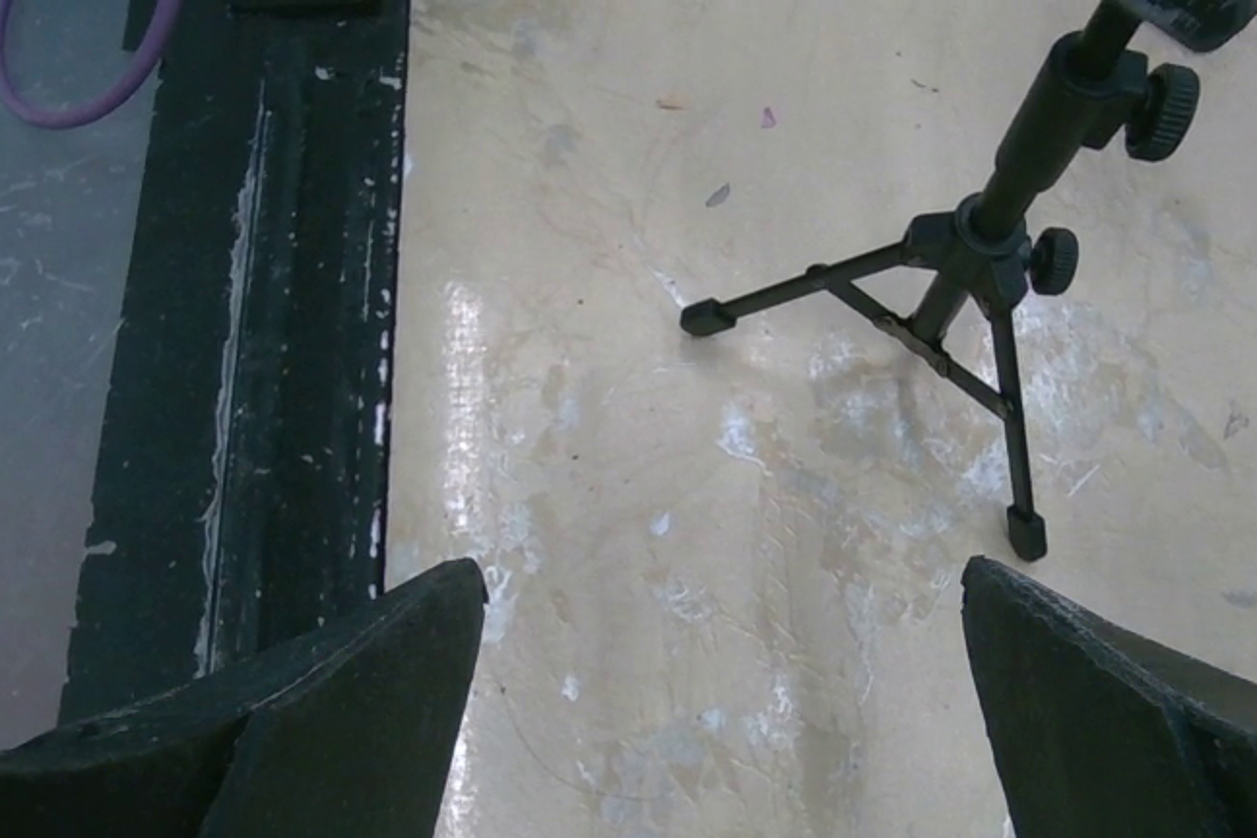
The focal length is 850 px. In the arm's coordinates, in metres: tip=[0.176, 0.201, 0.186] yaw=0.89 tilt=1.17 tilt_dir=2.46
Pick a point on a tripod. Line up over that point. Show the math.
Tripod: at (1096, 97)
Going straight down, the gripper lands at: (715, 713)
Error right in the image ≈ 0.087 m
Error up in the image ≈ 0.123 m
Image right, in the arm's axes = (cos(yaw), sin(yaw)) = (cos(0.89), sin(0.89)) = (0.629, 0.777)
Image up, in the arm's axes = (-sin(yaw), cos(yaw)) = (-0.777, 0.629)
Move = error right * image right + error up * image up = 0.087 * (0.629, 0.777) + 0.123 * (-0.777, 0.629) = (-0.041, 0.145) m
Target = tip + move = (0.176, 0.201) + (-0.041, 0.145) = (0.135, 0.346) m
Distance to move = sqrt((-0.041)^2 + 0.145^2) = 0.151 m
Already lined up (within 0.02 m)? 0.151 >= 0.02, so no
